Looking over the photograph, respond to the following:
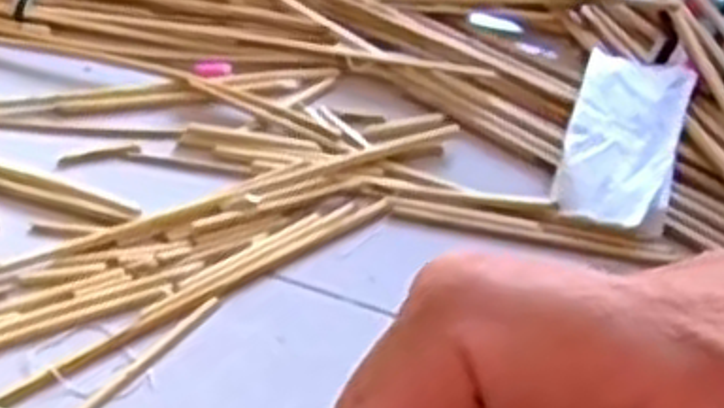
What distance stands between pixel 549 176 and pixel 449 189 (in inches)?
3.33

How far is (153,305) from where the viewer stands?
936mm

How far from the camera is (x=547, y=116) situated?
1.059 m

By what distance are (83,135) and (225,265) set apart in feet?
0.618

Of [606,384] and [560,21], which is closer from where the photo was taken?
[606,384]

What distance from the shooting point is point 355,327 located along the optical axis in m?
0.918

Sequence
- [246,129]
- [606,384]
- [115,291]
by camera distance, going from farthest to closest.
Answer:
[246,129], [115,291], [606,384]

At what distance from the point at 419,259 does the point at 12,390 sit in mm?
317

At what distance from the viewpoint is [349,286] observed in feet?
3.097

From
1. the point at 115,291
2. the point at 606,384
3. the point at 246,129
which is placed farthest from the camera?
the point at 246,129

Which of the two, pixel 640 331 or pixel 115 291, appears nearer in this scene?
pixel 640 331

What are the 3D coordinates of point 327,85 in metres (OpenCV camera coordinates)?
(-0.030, -0.102, 1.084)

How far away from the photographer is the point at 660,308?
172 mm

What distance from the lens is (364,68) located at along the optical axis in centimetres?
109.4

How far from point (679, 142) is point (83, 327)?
0.506 meters

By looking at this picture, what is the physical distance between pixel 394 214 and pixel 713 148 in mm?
272

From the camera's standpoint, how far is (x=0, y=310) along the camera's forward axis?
3.038ft

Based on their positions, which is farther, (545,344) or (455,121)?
(455,121)

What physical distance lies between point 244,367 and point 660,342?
0.756 metres

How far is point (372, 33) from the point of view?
111.1cm

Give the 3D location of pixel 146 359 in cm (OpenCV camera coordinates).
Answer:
(-15.8, 11.4, 90.7)

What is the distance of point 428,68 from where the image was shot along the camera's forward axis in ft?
3.586

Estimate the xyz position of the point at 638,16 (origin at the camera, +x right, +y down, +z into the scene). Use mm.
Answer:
(246, -168, 1143)
